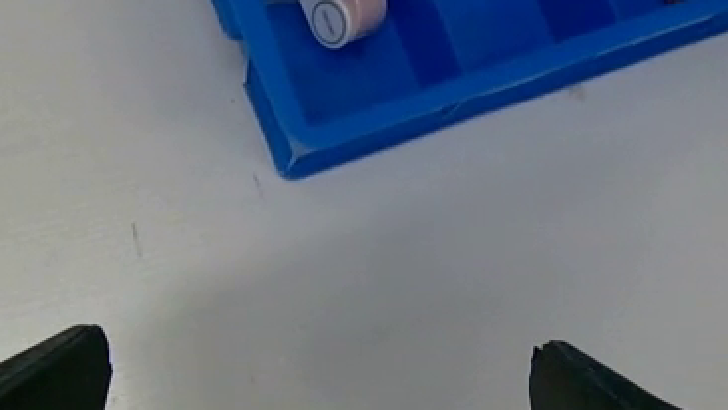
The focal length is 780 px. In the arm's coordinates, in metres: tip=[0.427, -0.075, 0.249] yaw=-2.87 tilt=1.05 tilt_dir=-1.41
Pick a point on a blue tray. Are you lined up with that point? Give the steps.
Blue tray: pixel (508, 10)
Where the gripper would land if it went straight down: (247, 373)
Error right in the image ≈ 0.133 m
Error up in the image ≈ 0.193 m
Image right, in the arm's axes = (cos(yaw), sin(yaw)) = (cos(-2.87), sin(-2.87)) = (-0.963, -0.268)
Image up, in the arm's axes = (-sin(yaw), cos(yaw)) = (0.268, -0.963)
Move = error right · image right + error up · image up = 0.133 · (-0.963, -0.268) + 0.193 · (0.268, -0.963) = (-0.076, -0.222) m
Target = tip + move = (0.427, -0.075) + (-0.076, -0.222) = (0.351, -0.297) m
Distance to move = √((-0.076)² + (-0.222)²) = 0.235 m
Lined up (within 0.02 m)? 0.235 ≥ 0.02, so no
